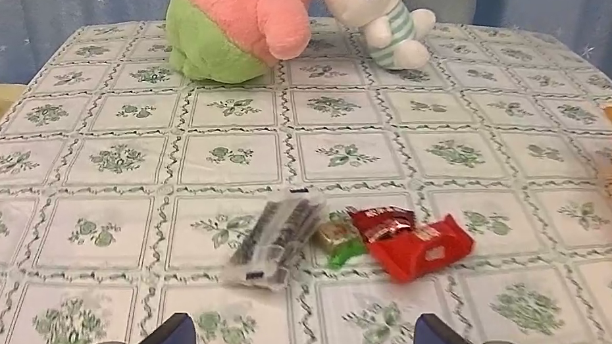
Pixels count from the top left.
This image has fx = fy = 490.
Which horizontal direction does the pink-and-green plush at x=237, y=14 take toward the red packet at x=420, y=251 in this image, right or left?
right
Seen from the camera, does the pink-and-green plush at x=237, y=14 appear farther or closer than the red packet at x=420, y=251?
farther
Compared with the red packet at x=420, y=251, is the pink-and-green plush at x=237, y=14 down or up in the picture?
up
Is a finger opening of 60 mm wide enough for the red packet at x=420, y=251? Reply YES or NO.
YES
